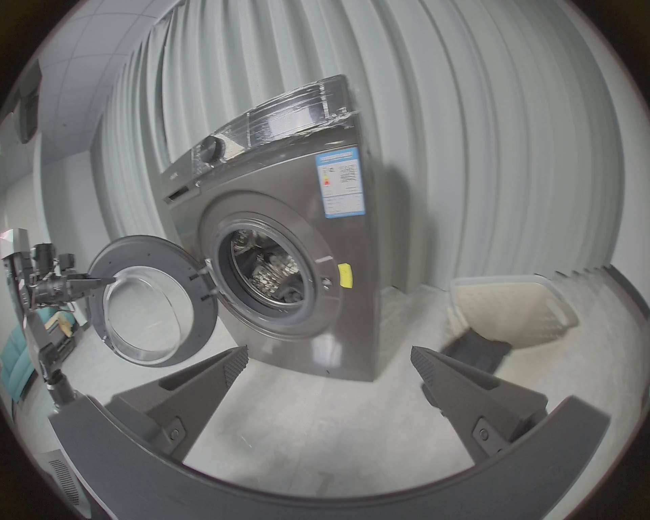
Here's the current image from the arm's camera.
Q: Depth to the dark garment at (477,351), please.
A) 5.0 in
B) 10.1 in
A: B
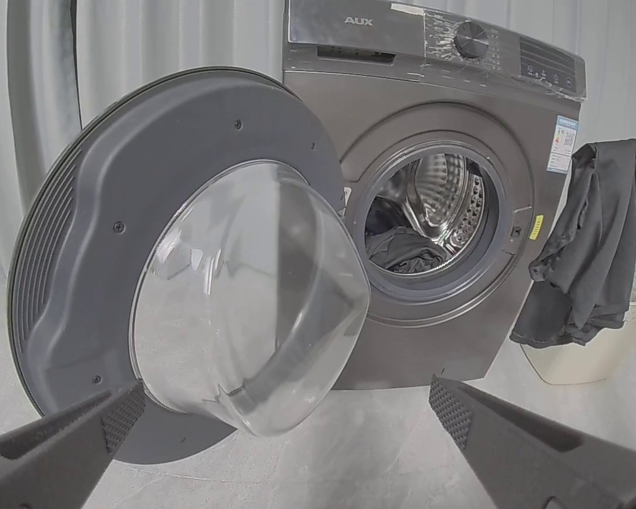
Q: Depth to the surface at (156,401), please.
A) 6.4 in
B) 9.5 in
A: B
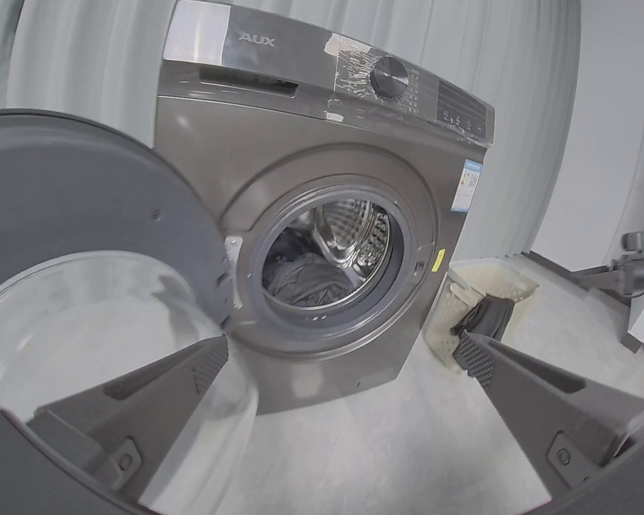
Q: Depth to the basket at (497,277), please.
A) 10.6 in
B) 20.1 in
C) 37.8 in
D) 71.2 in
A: C
